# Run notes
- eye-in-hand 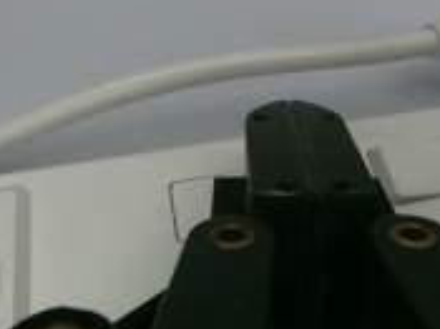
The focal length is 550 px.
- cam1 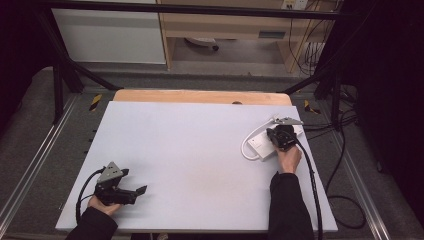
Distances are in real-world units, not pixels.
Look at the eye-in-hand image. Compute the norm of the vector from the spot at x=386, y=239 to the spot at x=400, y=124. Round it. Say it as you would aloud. six centimetres
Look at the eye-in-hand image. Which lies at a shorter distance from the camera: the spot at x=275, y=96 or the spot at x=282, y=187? the spot at x=282, y=187
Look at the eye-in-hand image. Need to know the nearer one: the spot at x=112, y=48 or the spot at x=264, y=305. the spot at x=264, y=305
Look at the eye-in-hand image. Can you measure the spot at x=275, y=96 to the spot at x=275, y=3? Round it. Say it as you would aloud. four centimetres
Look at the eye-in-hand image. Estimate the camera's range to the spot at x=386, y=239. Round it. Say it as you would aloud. seven centimetres
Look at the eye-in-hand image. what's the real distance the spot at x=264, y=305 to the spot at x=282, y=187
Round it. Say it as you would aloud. two centimetres
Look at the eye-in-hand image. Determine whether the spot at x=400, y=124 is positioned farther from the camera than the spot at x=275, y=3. no
